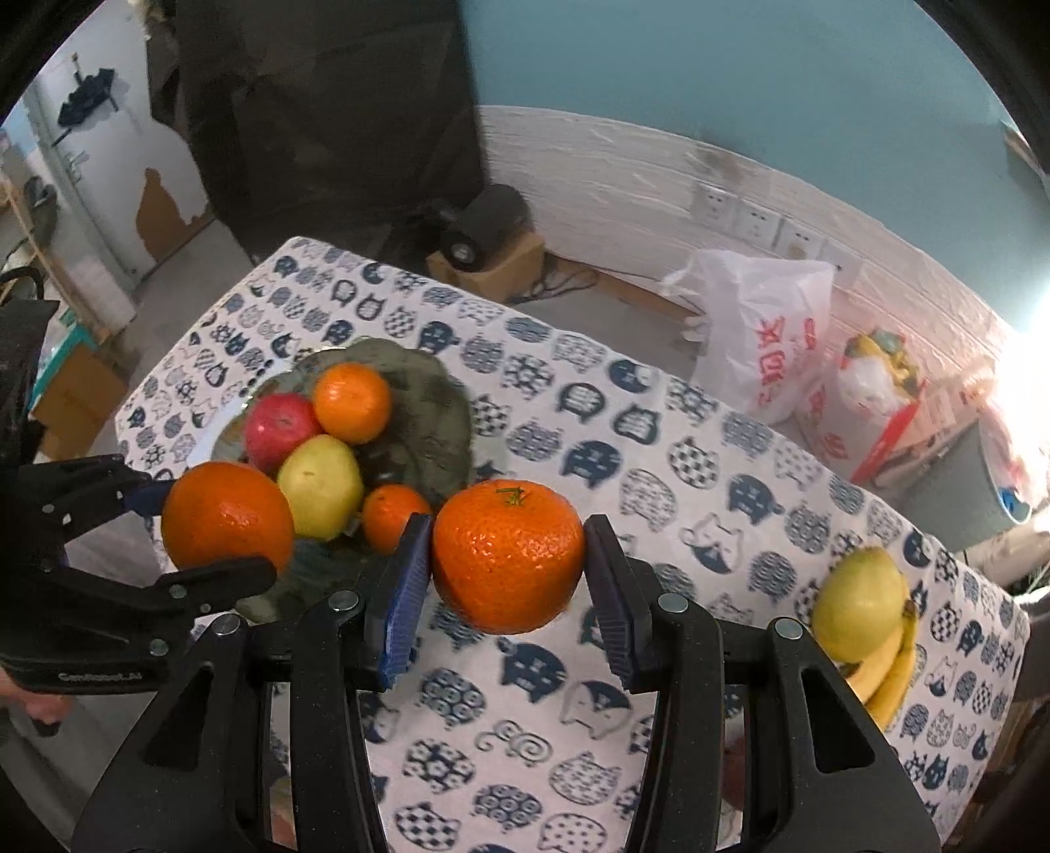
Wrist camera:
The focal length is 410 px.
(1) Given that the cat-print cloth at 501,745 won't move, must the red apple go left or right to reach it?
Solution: right
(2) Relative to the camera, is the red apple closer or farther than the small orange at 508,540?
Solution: farther
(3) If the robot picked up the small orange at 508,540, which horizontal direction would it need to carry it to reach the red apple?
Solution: left
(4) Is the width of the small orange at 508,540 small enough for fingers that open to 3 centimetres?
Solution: no
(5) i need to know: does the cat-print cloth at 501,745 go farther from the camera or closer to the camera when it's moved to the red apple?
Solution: farther
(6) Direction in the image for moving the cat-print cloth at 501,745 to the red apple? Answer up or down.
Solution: up
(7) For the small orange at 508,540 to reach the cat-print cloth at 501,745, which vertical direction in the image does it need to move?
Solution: down
